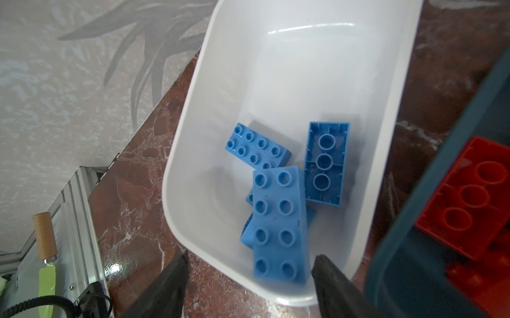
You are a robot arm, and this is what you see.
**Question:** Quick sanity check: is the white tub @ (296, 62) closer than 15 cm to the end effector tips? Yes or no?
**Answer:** No

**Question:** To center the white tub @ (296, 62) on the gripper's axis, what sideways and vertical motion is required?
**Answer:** Right 5.6 cm / up 8.9 cm

